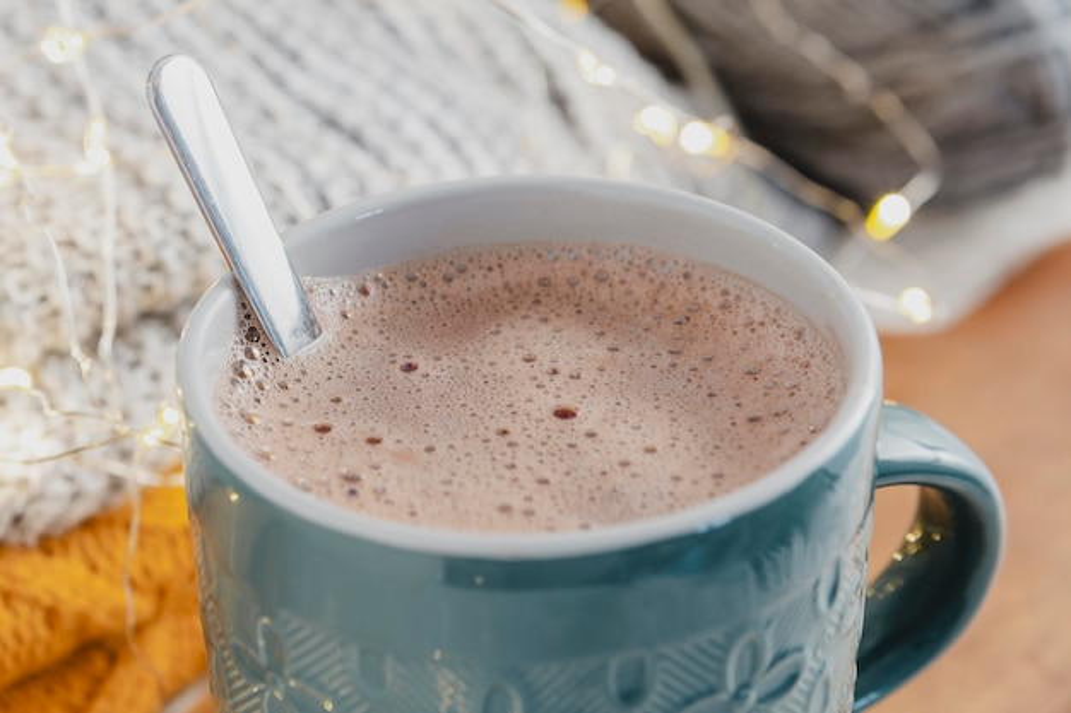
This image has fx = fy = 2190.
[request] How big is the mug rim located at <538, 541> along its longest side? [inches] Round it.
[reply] My estimate is 3 in.
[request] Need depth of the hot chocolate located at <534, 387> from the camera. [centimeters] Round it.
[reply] Approximately 30 cm.
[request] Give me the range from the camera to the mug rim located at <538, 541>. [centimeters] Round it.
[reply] That's 25 cm.
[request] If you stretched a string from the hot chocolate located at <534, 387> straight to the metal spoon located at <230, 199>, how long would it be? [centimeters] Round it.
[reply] 5 cm or so.
